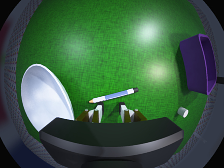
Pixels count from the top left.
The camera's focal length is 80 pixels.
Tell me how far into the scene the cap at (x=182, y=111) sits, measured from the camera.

I'd estimate 13.8 centimeters.

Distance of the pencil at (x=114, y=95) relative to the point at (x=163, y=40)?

Just about 17.4 centimeters.

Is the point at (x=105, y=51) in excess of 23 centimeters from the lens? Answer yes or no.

no

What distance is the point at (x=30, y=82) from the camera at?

11.4 centimeters from the camera.

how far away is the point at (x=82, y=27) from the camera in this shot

Looks like 13.2 centimeters.

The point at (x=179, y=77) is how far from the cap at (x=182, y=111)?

9.6 centimeters

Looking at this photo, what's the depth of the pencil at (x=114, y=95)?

That's 14.1 centimeters.

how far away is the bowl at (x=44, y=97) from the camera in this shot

Its depth is about 14.6 centimeters.

